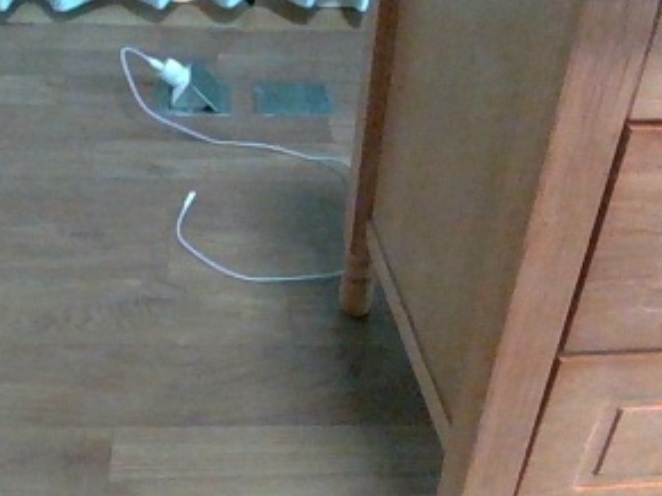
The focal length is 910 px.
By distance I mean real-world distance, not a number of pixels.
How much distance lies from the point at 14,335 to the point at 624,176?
2.183ft

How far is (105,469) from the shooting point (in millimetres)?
784

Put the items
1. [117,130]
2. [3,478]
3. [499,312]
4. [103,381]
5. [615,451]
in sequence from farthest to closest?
[117,130] > [103,381] > [3,478] > [615,451] > [499,312]

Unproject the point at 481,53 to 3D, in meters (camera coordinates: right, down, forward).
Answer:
(0.088, -0.116, 0.548)

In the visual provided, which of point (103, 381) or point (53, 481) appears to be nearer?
point (53, 481)

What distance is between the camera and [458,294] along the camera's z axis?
0.622m

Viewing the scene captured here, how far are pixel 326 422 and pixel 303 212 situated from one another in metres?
0.374

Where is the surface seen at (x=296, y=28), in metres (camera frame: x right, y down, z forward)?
(-0.066, -0.415, 1.716)

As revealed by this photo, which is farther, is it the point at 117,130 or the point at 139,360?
the point at 117,130

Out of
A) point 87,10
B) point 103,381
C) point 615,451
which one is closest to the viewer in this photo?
point 615,451

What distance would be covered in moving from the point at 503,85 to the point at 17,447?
0.544 m

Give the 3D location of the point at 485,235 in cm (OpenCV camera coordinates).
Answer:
(9.2, -0.8, 55.8)

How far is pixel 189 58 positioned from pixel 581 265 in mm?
1181

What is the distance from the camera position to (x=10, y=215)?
43.40 inches

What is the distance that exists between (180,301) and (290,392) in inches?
7.12

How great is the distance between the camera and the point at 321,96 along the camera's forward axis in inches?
57.84

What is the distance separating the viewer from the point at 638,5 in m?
0.415

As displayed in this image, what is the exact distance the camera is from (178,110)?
138.8cm

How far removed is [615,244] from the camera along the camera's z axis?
1.633 ft

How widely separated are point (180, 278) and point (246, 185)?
22.7 centimetres

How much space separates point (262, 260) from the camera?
1071mm

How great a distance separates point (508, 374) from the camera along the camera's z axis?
542mm

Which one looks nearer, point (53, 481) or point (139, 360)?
point (53, 481)
